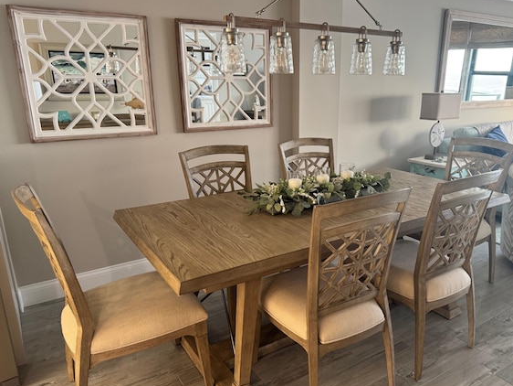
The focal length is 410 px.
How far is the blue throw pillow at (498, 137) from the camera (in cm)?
460.0
